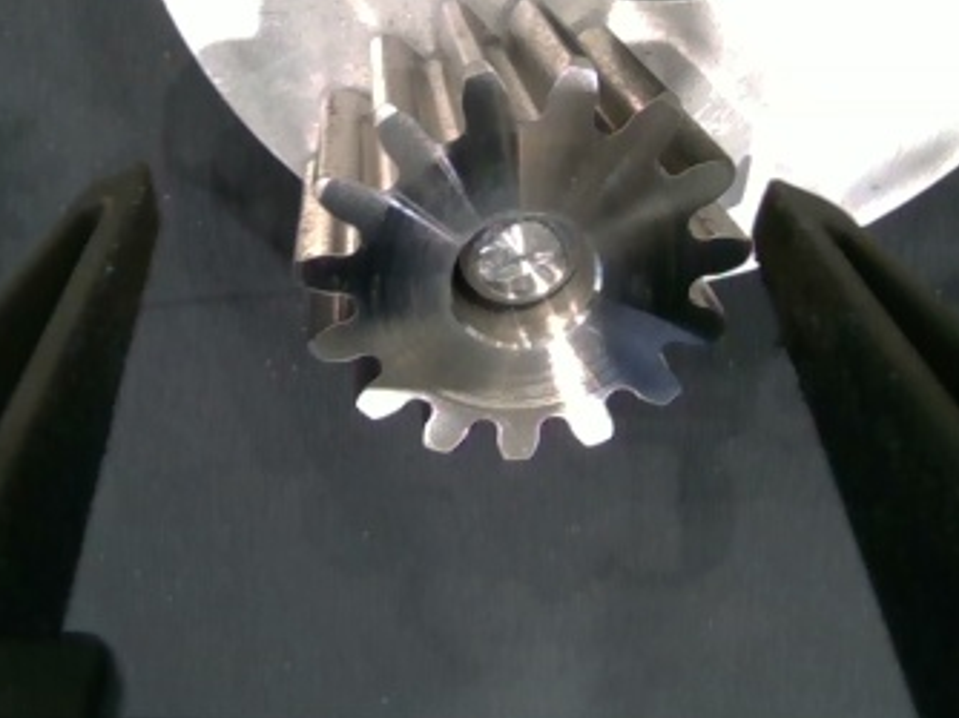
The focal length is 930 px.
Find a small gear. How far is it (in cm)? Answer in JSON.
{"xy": [515, 234], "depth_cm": 10.4}
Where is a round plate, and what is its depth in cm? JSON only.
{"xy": [868, 47], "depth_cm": 12.7}
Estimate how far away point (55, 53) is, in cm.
12.6
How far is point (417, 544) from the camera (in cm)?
16.8
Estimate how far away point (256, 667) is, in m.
0.180
